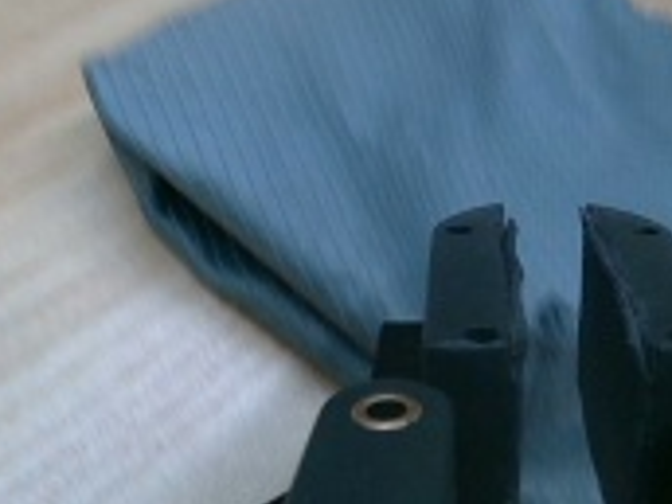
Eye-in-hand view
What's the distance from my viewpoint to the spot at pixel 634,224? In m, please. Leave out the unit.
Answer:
0.093
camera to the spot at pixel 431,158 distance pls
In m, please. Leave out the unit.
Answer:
0.159
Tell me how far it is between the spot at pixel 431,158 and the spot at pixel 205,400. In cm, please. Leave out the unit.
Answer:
6.0
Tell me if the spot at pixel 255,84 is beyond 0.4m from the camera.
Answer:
no
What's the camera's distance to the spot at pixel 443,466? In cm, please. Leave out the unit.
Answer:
6.4
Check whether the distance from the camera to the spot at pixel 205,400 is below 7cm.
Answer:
no
